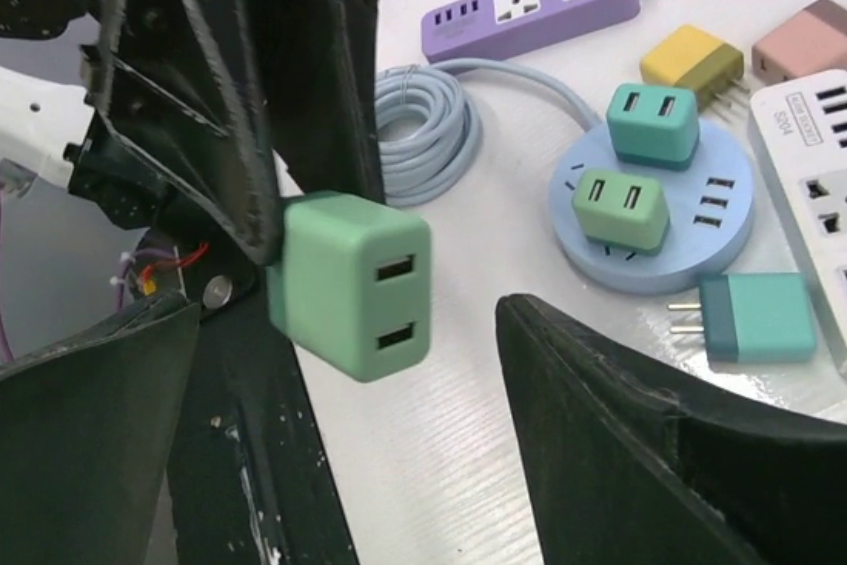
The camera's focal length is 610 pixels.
Calling sorted(objects, key=lambda o: o.y) on pixel coordinates with y pointing down, which is first, the green plug @ (350,280) or the white power strip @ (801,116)? Answer: The white power strip
From the camera's perspective, is 'to the left of the white power strip' a wrong description of where the teal plug @ (655,127) is? Answer: No
To pan the camera from the white power strip toward the teal plug @ (655,127), which way should it not turn, right or left? Answer: Right
Were the round blue socket hub dragged directly away from the gripper, would it drift right or left in this view? Answer: Right
To keep clear of the round blue socket hub, should the operator jog the gripper to the right or left, as seen in the camera image? Answer: Left
After turning the picture upside down, would the green plug @ (350,280) end up nearer the top edge than the white power strip? Answer: Yes
